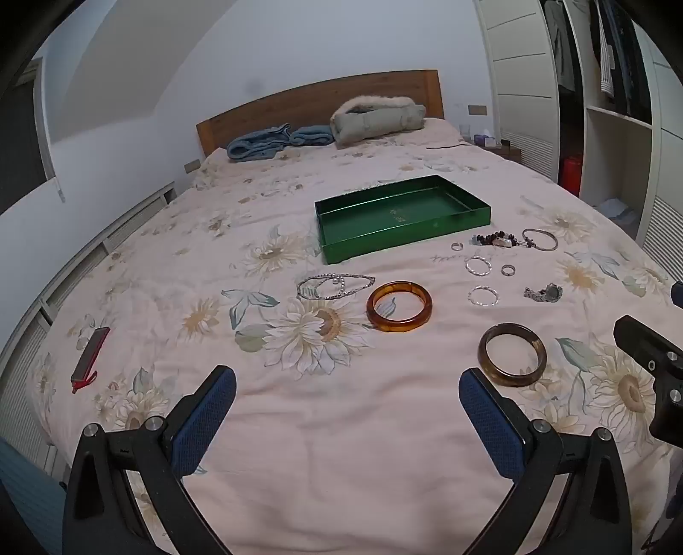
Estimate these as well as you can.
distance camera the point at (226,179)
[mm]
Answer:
About 1323 mm
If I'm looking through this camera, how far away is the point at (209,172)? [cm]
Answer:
About 140.4 cm
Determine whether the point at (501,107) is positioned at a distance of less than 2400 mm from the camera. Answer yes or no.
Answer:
Yes
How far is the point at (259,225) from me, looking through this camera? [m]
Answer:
About 0.595 m
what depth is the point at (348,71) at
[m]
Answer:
About 1.363 m
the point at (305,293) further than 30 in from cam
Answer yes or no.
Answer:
No
